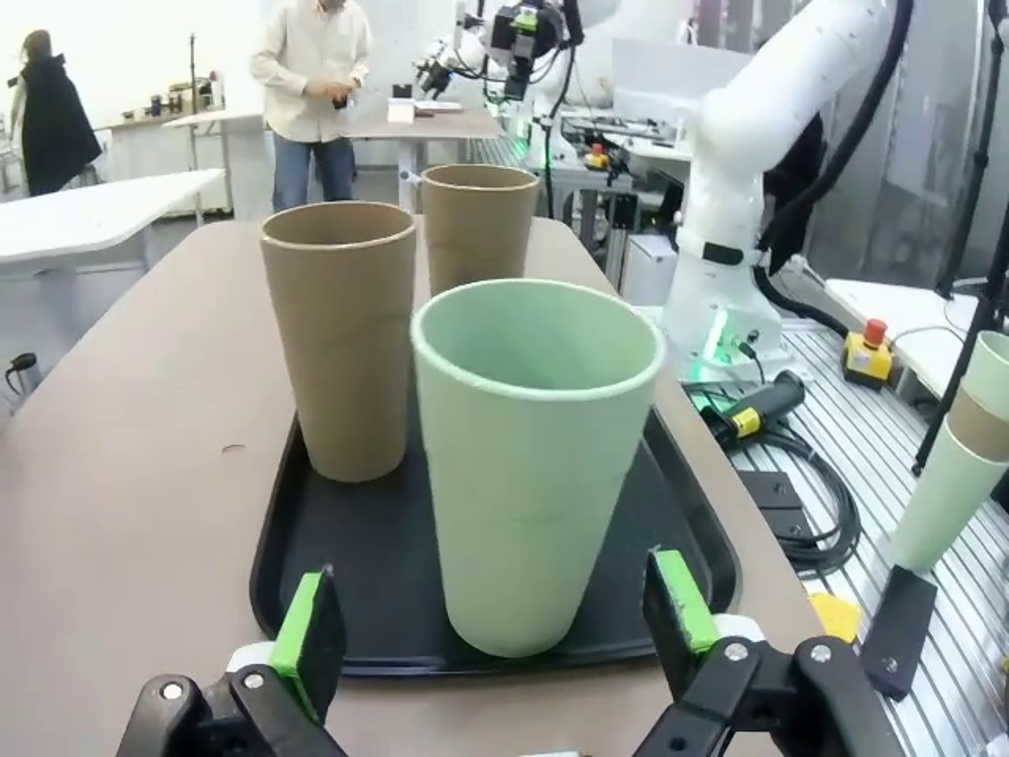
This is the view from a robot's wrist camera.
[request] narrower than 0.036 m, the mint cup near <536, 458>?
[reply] nope
